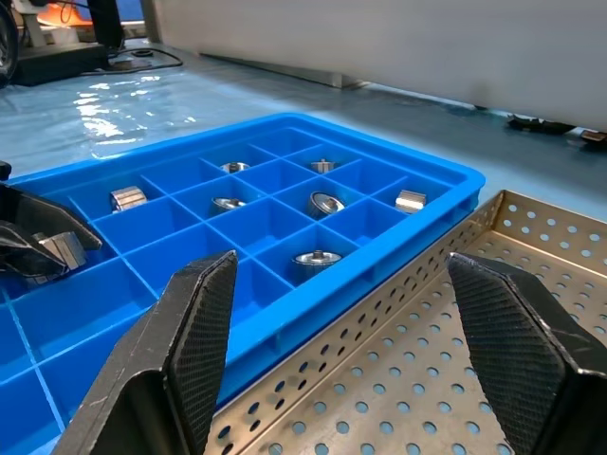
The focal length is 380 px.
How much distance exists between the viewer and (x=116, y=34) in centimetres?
98.3

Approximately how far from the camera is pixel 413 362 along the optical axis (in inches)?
7.98

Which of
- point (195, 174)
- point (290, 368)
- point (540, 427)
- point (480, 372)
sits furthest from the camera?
point (195, 174)

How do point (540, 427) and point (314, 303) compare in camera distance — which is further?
point (314, 303)

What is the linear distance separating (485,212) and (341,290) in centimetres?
17.2

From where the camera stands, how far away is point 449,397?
0.185 meters

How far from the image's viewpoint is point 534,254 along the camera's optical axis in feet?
0.944

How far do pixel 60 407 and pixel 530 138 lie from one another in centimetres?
59.8

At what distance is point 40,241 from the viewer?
0.189m

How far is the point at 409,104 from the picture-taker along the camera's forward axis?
2.143ft

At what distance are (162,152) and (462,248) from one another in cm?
25.2

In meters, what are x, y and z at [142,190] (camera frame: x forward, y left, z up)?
(0.299, 0.124, 0.031)

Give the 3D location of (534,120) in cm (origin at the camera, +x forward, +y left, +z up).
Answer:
(55.5, -35.7, 16.3)

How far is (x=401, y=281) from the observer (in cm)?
21.8

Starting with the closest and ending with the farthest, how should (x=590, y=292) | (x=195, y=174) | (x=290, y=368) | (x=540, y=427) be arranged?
(x=540, y=427) < (x=290, y=368) < (x=590, y=292) < (x=195, y=174)

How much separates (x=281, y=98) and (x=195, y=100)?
0.152m

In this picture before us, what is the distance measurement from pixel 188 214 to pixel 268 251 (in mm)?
71

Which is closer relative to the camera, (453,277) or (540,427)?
(540,427)

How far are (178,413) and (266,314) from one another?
97 mm

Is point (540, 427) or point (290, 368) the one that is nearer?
point (540, 427)

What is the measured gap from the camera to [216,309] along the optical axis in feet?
0.276

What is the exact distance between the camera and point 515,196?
30.2 centimetres

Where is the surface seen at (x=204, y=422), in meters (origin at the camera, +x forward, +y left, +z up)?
(0.072, 0.018, -0.038)
